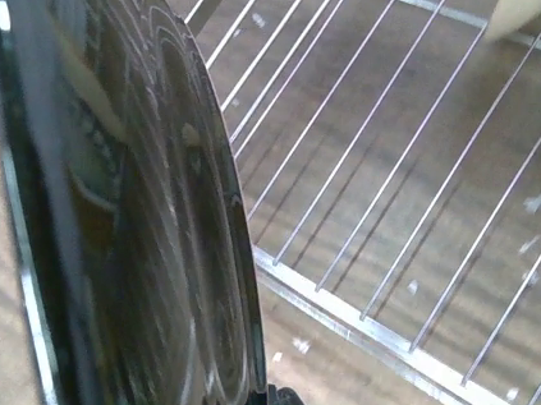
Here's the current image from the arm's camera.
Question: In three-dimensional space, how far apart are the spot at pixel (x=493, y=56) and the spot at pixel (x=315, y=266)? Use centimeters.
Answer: Around 18.0 cm.

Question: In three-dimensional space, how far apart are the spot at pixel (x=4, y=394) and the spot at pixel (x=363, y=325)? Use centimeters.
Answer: Around 25.4 cm.

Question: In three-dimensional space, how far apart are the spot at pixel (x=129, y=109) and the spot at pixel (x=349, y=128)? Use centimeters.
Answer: Around 29.0 cm.

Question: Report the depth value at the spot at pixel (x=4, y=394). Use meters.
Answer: That's 0.329 m.

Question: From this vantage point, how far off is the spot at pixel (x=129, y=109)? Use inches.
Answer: Maybe 2.7 in.

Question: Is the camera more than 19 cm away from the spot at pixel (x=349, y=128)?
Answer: Yes.

